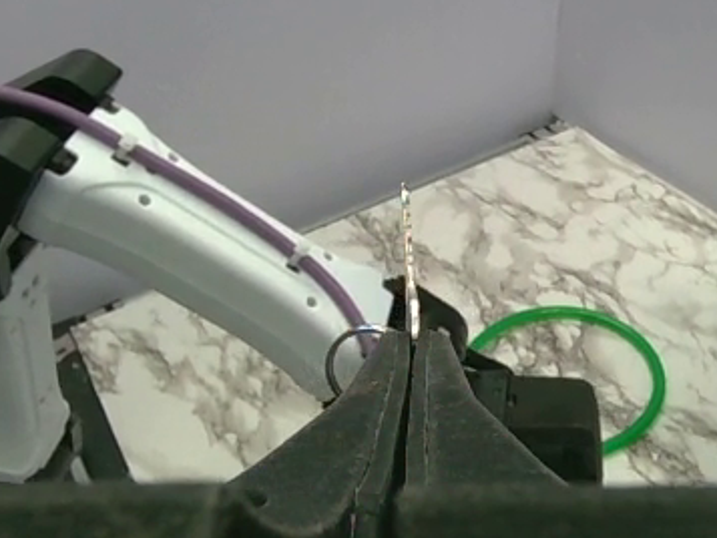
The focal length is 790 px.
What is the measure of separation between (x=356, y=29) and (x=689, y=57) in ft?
1.271

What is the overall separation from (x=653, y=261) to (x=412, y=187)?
32.4cm

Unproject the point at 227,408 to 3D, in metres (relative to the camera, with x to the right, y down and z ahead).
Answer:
(-0.123, 0.133, 0.775)

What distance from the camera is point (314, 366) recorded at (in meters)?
0.409

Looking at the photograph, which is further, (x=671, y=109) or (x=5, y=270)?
(x=671, y=109)

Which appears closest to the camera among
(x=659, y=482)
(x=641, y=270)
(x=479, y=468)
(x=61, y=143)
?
(x=479, y=468)

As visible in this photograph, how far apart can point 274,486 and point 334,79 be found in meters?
0.876

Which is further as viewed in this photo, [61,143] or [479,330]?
[479,330]

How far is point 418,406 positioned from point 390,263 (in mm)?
805

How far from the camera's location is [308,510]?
0.072 metres

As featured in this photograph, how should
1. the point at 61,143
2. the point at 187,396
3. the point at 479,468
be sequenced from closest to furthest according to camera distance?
the point at 479,468
the point at 61,143
the point at 187,396

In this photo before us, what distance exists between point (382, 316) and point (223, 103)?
521mm

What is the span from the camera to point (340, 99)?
3.081ft

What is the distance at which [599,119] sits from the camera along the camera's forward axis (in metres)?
1.059

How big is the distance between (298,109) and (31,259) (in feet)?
1.667

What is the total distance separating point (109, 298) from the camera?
3.074 ft

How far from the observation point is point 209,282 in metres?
0.391

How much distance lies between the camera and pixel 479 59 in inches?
39.88

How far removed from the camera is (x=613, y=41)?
97.2 centimetres

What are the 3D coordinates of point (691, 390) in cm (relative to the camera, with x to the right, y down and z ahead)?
(32.2, 11.8, 73.4)

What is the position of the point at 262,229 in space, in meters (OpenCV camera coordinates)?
(-0.047, -0.020, 0.403)

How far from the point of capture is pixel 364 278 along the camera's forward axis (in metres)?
0.425

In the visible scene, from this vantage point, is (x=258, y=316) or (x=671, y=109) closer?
(x=258, y=316)
